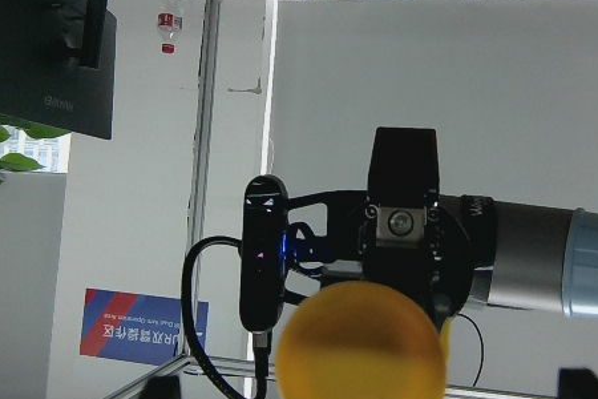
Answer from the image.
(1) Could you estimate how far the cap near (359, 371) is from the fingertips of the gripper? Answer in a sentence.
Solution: Measured at the fingertips, my distance to the cap near (359, 371) is 0.9 centimeters.
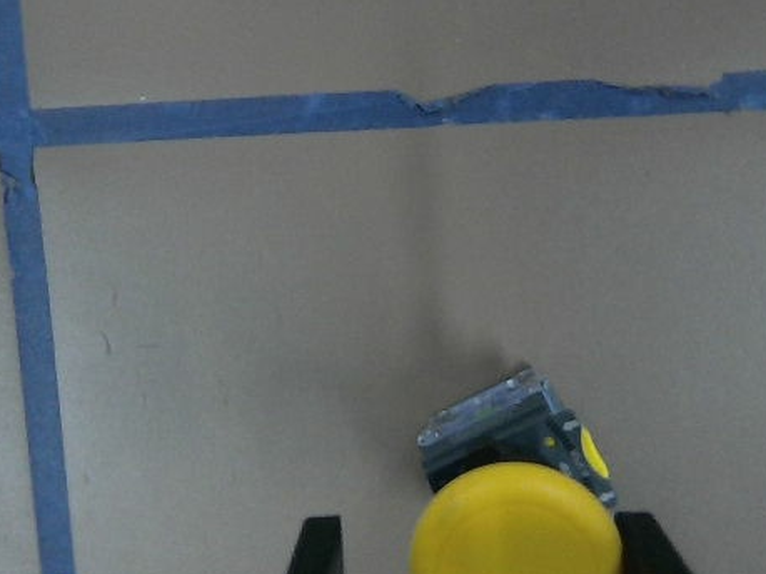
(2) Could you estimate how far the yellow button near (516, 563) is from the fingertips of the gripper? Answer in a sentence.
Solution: Measured at the fingertips, my distance to the yellow button near (516, 563) is 1.4 centimeters.
